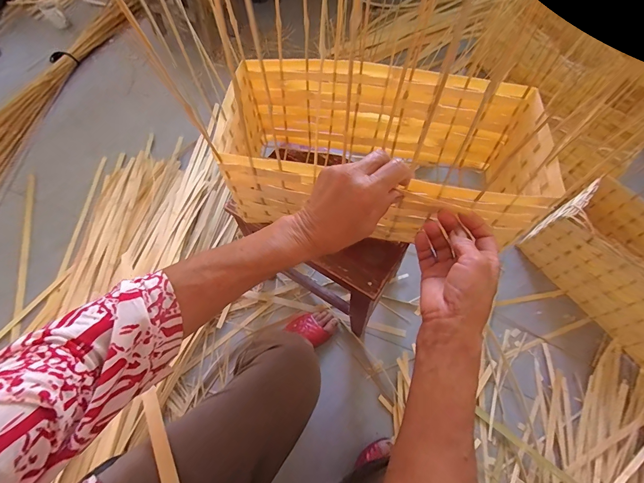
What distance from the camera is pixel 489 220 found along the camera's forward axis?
0.41m

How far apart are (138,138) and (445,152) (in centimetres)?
120.6

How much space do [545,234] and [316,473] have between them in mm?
815

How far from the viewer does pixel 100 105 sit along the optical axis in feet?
4.22

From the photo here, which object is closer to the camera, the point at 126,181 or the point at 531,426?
the point at 531,426

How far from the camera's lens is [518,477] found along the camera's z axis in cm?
69.5

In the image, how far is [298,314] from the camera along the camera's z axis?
34.04 inches

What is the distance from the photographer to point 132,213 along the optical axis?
993 millimetres

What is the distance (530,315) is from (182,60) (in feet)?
5.44

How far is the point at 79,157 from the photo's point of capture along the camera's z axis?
3.995 feet

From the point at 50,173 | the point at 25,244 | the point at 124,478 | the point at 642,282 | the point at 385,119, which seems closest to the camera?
the point at 124,478

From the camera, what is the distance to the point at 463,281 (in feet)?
0.99

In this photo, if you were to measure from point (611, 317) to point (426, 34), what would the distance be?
1.32 m

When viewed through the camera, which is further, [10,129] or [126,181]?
[10,129]

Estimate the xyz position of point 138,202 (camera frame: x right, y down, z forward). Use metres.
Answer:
(-0.593, -0.126, 1.025)

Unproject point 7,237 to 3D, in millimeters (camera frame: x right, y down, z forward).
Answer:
(-1112, -14, 1125)

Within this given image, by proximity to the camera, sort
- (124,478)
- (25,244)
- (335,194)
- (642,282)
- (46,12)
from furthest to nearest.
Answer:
1. (46,12)
2. (25,244)
3. (642,282)
4. (124,478)
5. (335,194)

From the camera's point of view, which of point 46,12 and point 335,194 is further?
point 46,12

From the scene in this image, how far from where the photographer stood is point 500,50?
1150mm

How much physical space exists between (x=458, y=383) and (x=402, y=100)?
1.362 ft

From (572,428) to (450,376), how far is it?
0.72 meters

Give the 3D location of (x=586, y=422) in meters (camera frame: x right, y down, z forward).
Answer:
(0.610, 0.417, 0.733)

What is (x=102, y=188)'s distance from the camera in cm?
106.1
